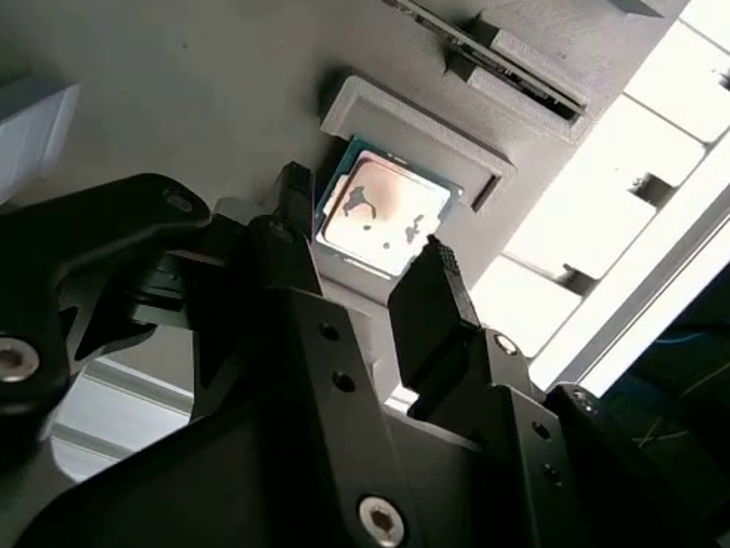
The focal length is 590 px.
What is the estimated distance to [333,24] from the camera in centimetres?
16.5

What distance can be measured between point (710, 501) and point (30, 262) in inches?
70.17

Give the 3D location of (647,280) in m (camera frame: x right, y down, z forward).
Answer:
(0.103, 0.003, 0.219)

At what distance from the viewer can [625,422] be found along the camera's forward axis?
4.425 feet

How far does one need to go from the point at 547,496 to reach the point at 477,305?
0.463 feet

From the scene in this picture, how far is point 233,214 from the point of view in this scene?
127 millimetres

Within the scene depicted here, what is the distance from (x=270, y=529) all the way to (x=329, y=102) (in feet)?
0.429

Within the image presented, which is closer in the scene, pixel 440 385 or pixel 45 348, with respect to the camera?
pixel 45 348

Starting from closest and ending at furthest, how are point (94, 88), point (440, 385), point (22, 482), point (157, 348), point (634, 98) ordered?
point (22, 482) → point (440, 385) → point (94, 88) → point (634, 98) → point (157, 348)

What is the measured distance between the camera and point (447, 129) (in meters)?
0.171

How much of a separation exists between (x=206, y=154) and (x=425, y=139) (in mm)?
67

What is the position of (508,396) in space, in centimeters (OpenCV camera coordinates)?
(2.5, 2.1, 10.3)

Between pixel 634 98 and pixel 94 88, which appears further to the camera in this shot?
pixel 634 98

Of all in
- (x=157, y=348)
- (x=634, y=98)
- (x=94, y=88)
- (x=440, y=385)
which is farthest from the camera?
(x=157, y=348)

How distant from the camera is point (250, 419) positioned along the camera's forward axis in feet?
0.256

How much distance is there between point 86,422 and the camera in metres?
0.238

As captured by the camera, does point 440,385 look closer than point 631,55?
Yes

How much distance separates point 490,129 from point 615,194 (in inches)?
2.13

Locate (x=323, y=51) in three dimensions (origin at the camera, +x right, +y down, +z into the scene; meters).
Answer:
(-0.012, -0.064, 0.168)

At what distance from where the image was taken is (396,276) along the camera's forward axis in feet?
0.632

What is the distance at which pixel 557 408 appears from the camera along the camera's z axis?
0.118 m

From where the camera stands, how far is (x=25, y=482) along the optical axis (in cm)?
6.1
